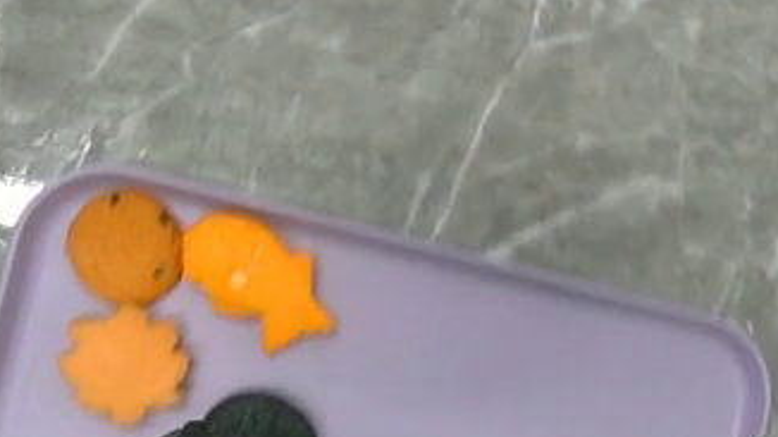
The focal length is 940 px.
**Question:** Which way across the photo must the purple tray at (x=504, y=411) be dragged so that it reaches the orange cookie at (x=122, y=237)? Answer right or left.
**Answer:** left

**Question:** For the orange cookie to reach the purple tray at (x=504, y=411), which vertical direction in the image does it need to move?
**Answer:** down

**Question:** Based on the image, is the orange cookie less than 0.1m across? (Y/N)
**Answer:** Y

